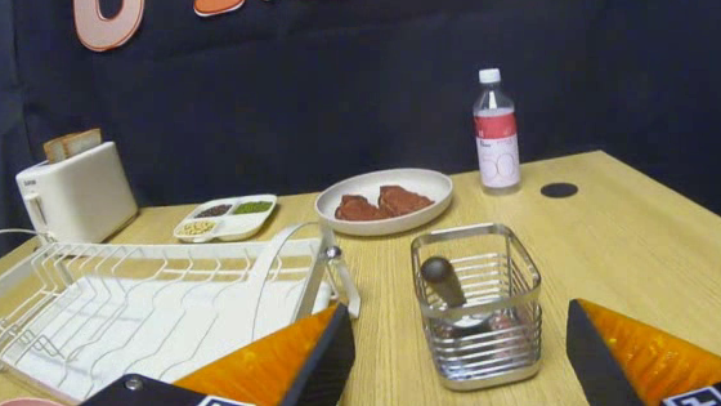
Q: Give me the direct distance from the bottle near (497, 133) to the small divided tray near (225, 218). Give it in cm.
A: 44.0 centimeters
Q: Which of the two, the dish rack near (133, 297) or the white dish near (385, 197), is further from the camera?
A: the white dish
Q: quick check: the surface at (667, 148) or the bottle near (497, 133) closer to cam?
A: the bottle near (497, 133)
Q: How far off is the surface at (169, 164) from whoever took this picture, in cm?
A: 85.9 centimeters
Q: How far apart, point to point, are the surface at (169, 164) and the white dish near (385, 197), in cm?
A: 52.4 centimeters
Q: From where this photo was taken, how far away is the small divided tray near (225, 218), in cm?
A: 65.5 centimeters
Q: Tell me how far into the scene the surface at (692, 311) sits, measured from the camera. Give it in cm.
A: 24.6 centimeters
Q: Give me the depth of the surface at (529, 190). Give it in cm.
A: 58.0 centimeters
